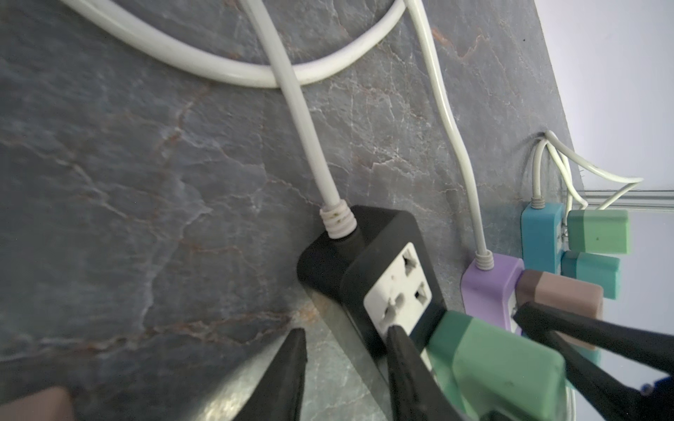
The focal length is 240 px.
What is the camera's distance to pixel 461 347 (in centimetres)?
10.5

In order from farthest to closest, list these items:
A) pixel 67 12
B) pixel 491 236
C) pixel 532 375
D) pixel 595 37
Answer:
pixel 595 37, pixel 491 236, pixel 532 375, pixel 67 12

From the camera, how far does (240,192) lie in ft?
0.29

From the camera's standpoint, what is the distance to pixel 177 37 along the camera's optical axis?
75 mm

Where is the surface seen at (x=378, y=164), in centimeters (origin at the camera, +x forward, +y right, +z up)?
(13.3, 2.1, 2.2)

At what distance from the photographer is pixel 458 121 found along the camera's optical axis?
18.4 centimetres

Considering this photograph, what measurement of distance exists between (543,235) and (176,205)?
34.7 centimetres

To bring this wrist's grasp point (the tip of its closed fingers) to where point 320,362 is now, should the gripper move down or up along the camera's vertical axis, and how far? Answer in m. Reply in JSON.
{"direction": "down", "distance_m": 0.020}

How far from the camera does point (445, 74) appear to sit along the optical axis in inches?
6.65

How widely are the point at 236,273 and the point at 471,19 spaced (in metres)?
0.24

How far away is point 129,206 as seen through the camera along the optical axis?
70mm

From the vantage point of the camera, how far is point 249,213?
0.09 meters

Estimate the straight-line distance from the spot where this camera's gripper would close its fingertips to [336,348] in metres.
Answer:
0.03

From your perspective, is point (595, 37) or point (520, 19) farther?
point (595, 37)

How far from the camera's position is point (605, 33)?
11.94 inches

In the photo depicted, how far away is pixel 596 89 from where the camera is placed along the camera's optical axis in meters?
0.37

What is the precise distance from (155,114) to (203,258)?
46 mm

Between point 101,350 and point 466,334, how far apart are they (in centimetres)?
13.4

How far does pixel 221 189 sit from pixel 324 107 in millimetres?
57

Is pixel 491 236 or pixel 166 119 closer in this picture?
pixel 166 119

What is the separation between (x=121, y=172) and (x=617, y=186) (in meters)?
0.88

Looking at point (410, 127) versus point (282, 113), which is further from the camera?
point (410, 127)

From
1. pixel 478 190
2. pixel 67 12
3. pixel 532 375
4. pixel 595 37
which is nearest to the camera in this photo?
pixel 67 12

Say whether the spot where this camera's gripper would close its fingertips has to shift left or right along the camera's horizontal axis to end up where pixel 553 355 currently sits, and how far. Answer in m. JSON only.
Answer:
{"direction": "right", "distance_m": 0.082}

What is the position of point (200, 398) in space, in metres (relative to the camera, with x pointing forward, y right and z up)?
(0.084, -0.050, -0.064)

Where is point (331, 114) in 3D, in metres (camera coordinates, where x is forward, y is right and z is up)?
(0.112, -0.004, 0.041)

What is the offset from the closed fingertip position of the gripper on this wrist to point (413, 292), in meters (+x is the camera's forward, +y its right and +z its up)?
(0.012, 0.033, 0.015)
